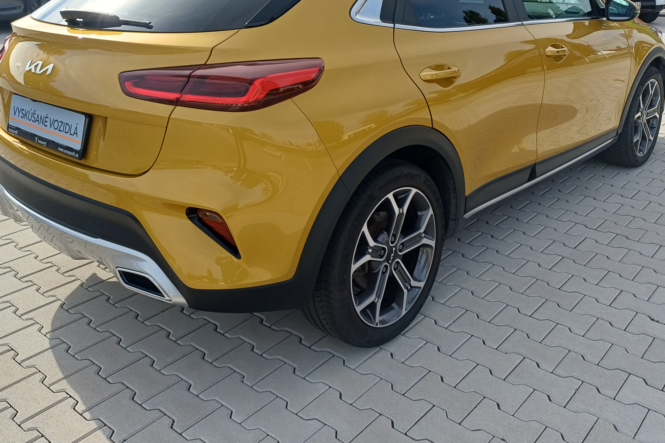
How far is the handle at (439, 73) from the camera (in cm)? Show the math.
Edge pixels: (419, 75), (459, 70)
True span ≈ 13.8 cm
Span in pixels = √((459 − 419)² + (75 − 70)²) = 40 px
Focal length ≈ 630 px
Depth = focal length × true span ÷ span in pixels = 630 × 13.8 ÷ 40 = 217.3 cm
